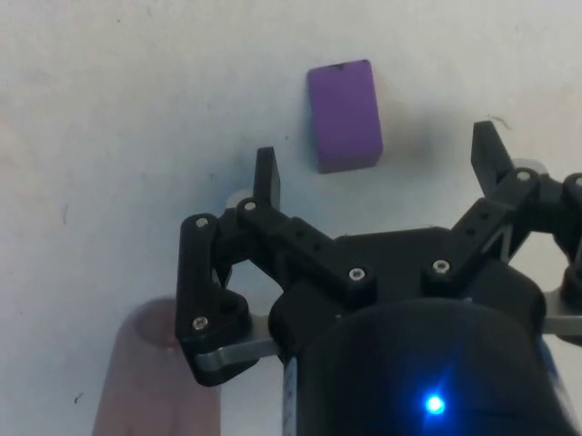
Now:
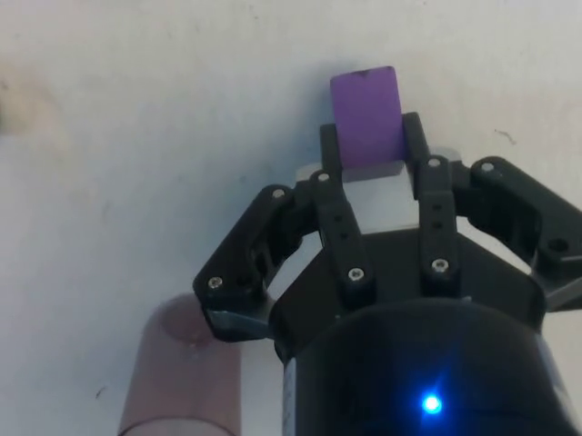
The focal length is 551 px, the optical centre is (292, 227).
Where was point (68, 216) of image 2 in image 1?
[24, 222]
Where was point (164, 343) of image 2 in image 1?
[137, 352]
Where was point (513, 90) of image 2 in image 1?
[508, 72]
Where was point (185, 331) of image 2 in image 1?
[161, 337]
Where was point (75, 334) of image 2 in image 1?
[45, 341]
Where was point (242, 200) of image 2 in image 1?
[214, 198]
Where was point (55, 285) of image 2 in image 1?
[18, 293]
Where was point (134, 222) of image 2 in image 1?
[96, 225]
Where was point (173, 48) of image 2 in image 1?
[123, 36]
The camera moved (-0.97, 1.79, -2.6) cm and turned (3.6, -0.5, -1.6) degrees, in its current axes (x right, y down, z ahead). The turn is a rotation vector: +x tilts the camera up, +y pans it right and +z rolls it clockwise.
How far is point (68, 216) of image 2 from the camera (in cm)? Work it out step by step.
In image 1: (24, 222)
Lens distortion: small
With the camera's turn undone = (24, 222) rotated by (-3.6, 0.5, 1.6) degrees = (29, 249)
Parallax in x = 29 − 68 = -39 px
Pixels from centre = 29 − 292 = -263 px
Depth = (focal length × move right − pixels from centre × move ahead) / parallax = (551 × (-0.97) − (-263) × (-2.6)) / (-39) = (-534.47 − 683.8) / (-39) = -1218.27 / (-39) = 31.2 cm
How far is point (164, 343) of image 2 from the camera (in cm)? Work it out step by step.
In image 1: (137, 352)
Lens distortion: small
With the camera's turn undone = (137, 352) rotated by (-3.6, 0.5, 1.6) degrees = (136, 384)
Parallax in y = 384 − 343 = 41 px
Pixels from centre = 384 − 227 = 157 px
Depth = (focal length × move down − pixels from centre × move ahead) / parallax = (551 × 1.79 − 157 × (-2.6)) / 41 = (986.29 − (-408.2)) / 41 = 1394.49 / 41 = 34.0 cm
